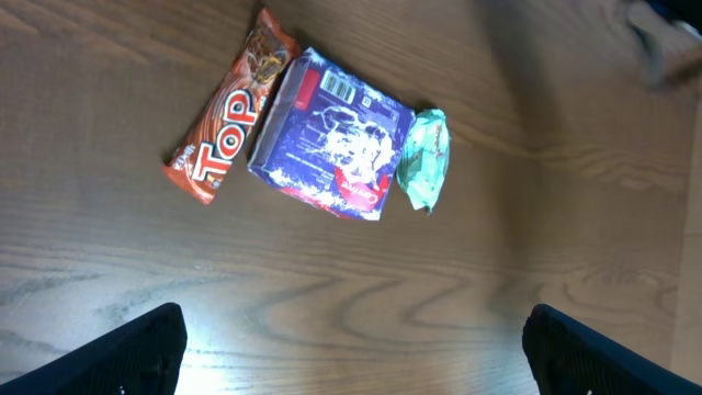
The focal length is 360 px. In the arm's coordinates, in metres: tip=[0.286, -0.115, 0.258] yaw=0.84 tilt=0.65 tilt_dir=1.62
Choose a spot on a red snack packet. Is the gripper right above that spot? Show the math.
Red snack packet: pixel (195, 169)
Going straight down, the gripper lands at: (215, 229)
Gap right in the picture ≈ -0.018 m
Gap up in the picture ≈ 0.053 m
Picture right, in the arm's axes = (cos(yaw), sin(yaw)) = (cos(0.84), sin(0.84)) = (0.667, 0.745)
Picture up, in the arm's axes = (-sin(yaw), cos(yaw)) = (-0.745, 0.667)
Move = gap right × picture right + gap up × picture up = -0.018 × (0.667, 0.745) + 0.053 × (-0.745, 0.667) = (-0.051, 0.022) m
Goal = tip + move = (0.286, -0.115) + (-0.051, 0.022) = (0.235, -0.093) m
Distance to move = √((-0.051)² + 0.022²) = 0.056 m
Lined up (within 0.02 m)? 0.056 ≥ 0.02, so no
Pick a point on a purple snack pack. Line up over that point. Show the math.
Purple snack pack: pixel (330, 143)
Going straight down, the gripper lands at: (215, 229)
Gap right in the picture ≈ 0.089 m
Gap up in the picture ≈ 0.078 m
Picture right, in the arm's axes = (cos(yaw), sin(yaw)) = (cos(0.84), sin(0.84)) = (0.667, 0.745)
Picture up, in the arm's axes = (-sin(yaw), cos(yaw)) = (-0.745, 0.667)
Move = gap right × picture right + gap up × picture up = 0.089 × (0.667, 0.745) + 0.078 × (-0.745, 0.667) = (0.001, 0.118) m
Goal = tip + move = (0.286, -0.115) + (0.001, 0.118) = (0.287, 0.003) m
Distance to move = √(0.001² + 0.118²) = 0.118 m
Lined up before the move (within 0.02 m)? 0.118 ≥ 0.02, so no
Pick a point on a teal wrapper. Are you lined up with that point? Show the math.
Teal wrapper: pixel (422, 166)
Going straight down, the gripper lands at: (215, 229)
Gap right in the picture ≈ 0.202 m
Gap up in the picture ≈ 0.063 m
Picture right, in the arm's axes = (cos(yaw), sin(yaw)) = (cos(0.84), sin(0.84)) = (0.667, 0.745)
Picture up, in the arm's axes = (-sin(yaw), cos(yaw)) = (-0.745, 0.667)
Move = gap right × picture right + gap up × picture up = 0.202 × (0.667, 0.745) + 0.063 × (-0.745, 0.667) = (0.088, 0.193) m
Goal = tip + move = (0.286, -0.115) + (0.088, 0.193) = (0.374, 0.078) m
Distance to move = √(0.088² + 0.193²) = 0.212 m
Lined up (within 0.02 m)? 0.212 ≥ 0.02, so no
